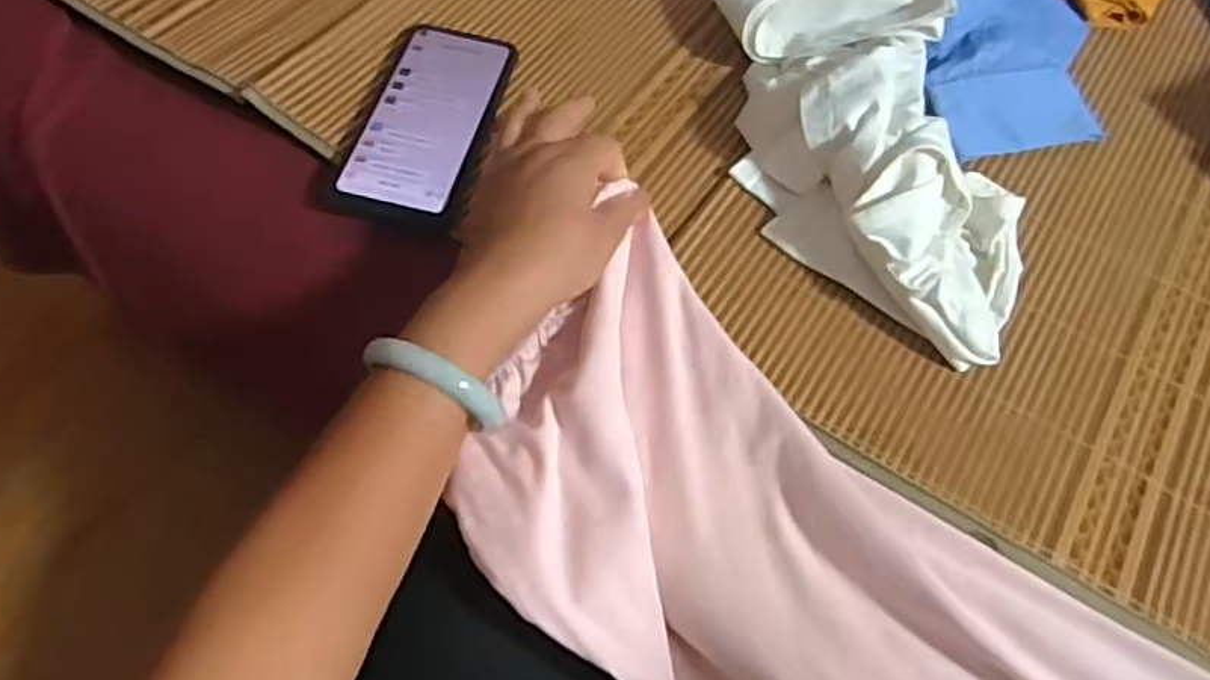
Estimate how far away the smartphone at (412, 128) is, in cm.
57.2
